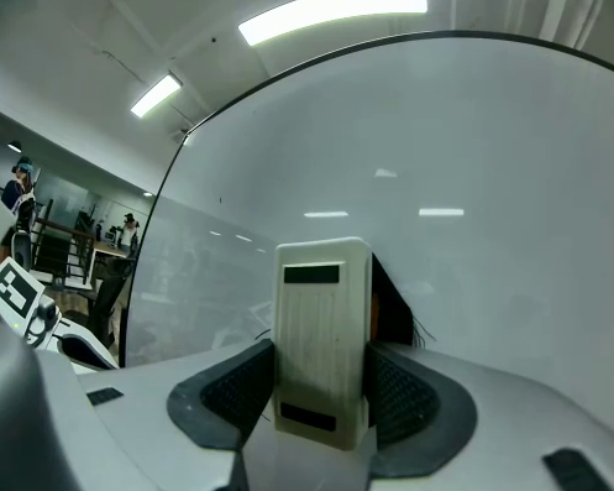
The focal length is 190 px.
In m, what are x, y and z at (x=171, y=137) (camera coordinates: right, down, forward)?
(-3.133, -2.483, 3.445)

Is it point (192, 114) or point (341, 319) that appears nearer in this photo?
point (341, 319)

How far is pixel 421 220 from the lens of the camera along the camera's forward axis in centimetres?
10.8

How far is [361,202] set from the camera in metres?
0.135

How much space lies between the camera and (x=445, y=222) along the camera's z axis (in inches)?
3.95

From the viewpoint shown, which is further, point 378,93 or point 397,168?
point 378,93

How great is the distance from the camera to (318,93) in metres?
0.207

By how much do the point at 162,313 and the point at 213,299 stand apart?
0.169m

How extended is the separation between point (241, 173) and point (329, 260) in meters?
0.202

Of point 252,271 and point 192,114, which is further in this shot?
point 192,114

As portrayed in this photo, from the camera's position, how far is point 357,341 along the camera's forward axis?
0.260 ft

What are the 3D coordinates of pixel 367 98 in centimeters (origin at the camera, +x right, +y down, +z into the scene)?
(6.2, -15.5, 16.2)

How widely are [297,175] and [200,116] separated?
3.993 m

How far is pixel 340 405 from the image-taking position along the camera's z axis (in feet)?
0.244

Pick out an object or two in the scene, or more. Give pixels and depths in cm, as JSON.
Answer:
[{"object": "pale eraser", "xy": [321, 338], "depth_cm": 8.3}]

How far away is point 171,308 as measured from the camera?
250mm

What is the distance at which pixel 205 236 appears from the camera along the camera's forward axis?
0.783 ft

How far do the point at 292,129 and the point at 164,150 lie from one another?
198.84 inches
